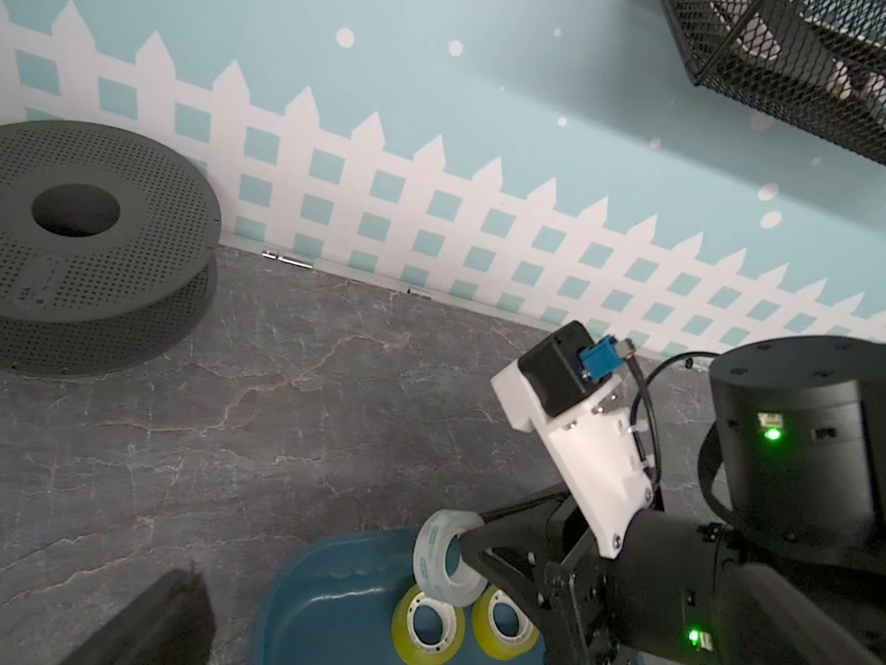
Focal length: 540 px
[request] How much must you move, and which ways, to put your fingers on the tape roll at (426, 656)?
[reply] Left by 0.8 inches, down by 10.5 inches and forward by 6.0 inches
